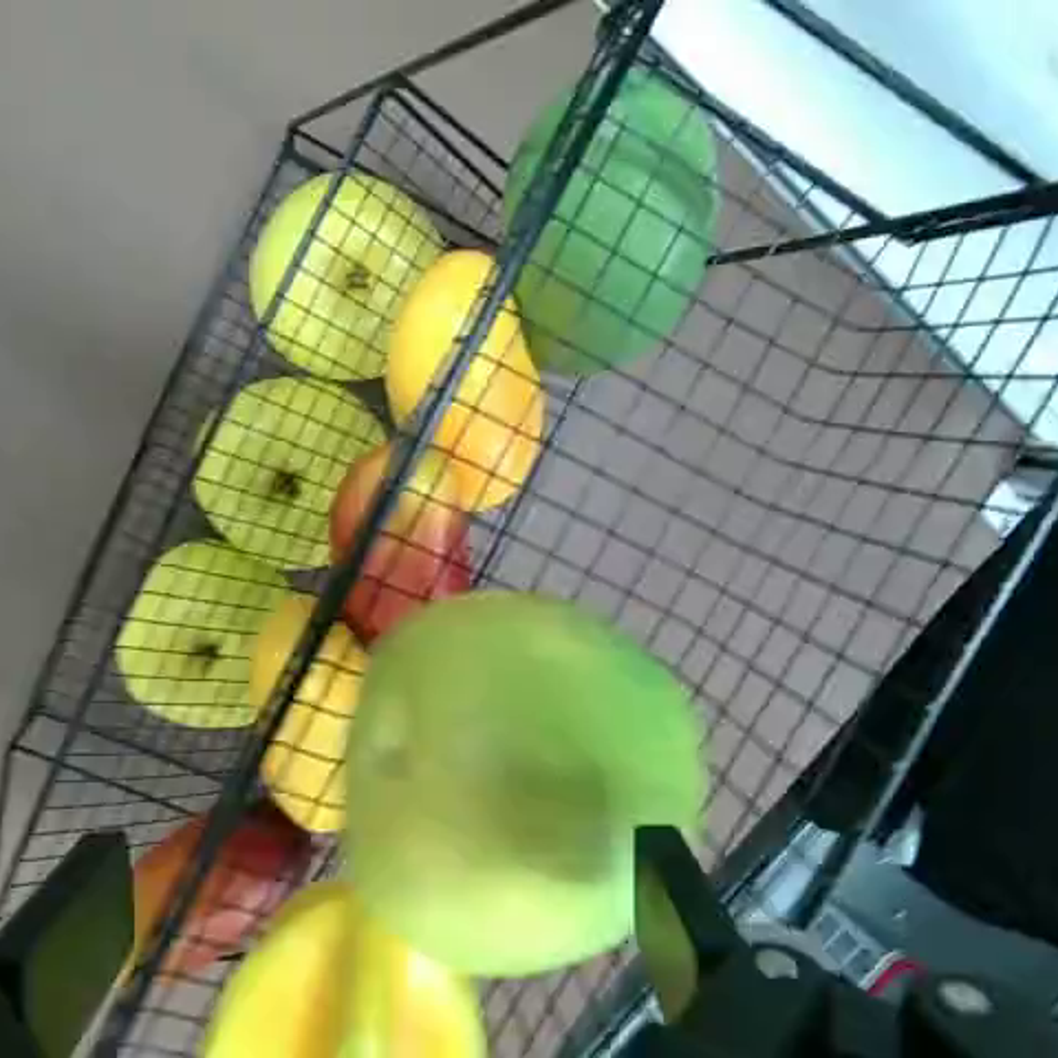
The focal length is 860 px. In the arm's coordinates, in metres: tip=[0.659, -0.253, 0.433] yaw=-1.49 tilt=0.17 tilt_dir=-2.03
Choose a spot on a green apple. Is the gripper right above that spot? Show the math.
Green apple: at (523, 772)
Where the gripper would land: (381, 778)
Gap right in the picture ~ 0.026 m
Gap up in the picture ~ 0.005 m
Picture right, in the arm's axes = (cos(yaw), sin(yaw)) = (cos(-1.49), sin(-1.49)) = (0.081, -0.997)
Picture up, in the arm's axes = (-sin(yaw), cos(yaw)) = (0.997, 0.081)
Move = gap right * picture right + gap up * picture up = 0.026 * (0.081, -0.997) + 0.005 * (0.997, 0.081) = (0.007, -0.026) m
Target = tip + move = (0.659, -0.253) + (0.007, -0.026) = (0.666, -0.279) m
Distance to move = sqrt(0.007**2 + (-0.026)**2) = 0.027 m
Lined up (within 0.02 m)? 0.027 >= 0.02, so no
